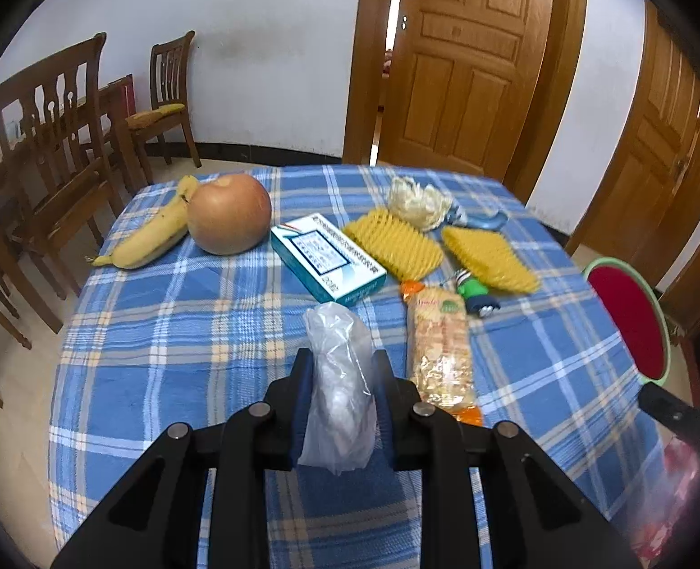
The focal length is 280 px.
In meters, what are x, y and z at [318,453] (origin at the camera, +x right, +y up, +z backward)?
(-0.013, -0.070, -0.099)

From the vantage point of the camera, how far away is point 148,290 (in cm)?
18.8

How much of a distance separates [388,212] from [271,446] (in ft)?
0.791

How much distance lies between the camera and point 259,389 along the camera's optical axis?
152 millimetres

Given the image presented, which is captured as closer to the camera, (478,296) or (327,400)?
(327,400)

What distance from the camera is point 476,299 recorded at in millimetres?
199

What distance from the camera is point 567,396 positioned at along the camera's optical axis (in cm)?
16.0

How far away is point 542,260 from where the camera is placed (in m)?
0.273

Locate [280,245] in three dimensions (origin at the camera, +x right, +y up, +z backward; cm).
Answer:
(-5.5, 3.1, -21.5)

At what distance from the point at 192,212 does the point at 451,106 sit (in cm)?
153.7

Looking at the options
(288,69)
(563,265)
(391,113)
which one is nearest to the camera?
(563,265)

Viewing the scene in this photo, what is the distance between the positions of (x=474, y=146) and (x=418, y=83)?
476 millimetres

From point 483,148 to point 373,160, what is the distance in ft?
2.285

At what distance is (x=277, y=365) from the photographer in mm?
164

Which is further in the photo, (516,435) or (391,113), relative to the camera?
(391,113)

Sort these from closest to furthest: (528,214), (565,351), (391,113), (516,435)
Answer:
(516,435) → (565,351) → (528,214) → (391,113)

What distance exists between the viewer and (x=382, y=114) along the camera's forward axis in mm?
1450

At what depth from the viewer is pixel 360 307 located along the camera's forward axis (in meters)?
0.201

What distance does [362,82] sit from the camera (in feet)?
3.370

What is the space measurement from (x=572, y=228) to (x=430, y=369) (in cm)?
159.2

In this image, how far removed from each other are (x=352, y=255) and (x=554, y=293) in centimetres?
22.0

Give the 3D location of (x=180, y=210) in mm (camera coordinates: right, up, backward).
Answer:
(-155, 69, -215)

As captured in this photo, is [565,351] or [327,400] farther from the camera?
[565,351]
